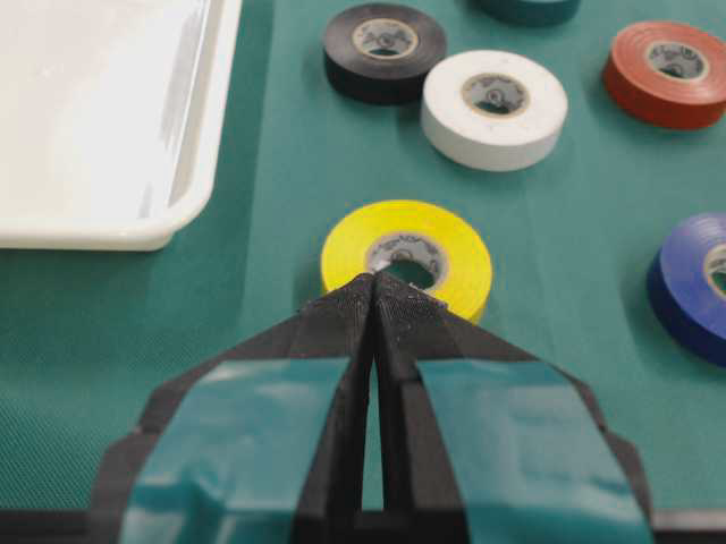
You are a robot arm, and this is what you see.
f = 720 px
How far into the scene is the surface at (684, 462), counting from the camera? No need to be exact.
Maybe 287mm.
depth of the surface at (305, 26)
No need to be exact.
Roughly 449mm.
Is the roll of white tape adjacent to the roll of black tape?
Yes, it is.
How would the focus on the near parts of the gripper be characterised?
The near parts of the gripper at the bottom of the image appear blurred.
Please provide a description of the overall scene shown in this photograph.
Several rolls of tape in different colours, including yellow, white, black, red and blue, lie on a dark green surface. Part of a white tray is visible at the upper left. The dark fingers of a gripper, with teal sections, extend into view from the bottom.
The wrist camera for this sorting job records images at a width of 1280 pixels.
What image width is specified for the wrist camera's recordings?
The specified image width is 1280 pixels.
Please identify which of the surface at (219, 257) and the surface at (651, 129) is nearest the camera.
The surface at (219, 257) is nearer the lens.
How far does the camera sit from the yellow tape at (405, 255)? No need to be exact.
About 337mm.
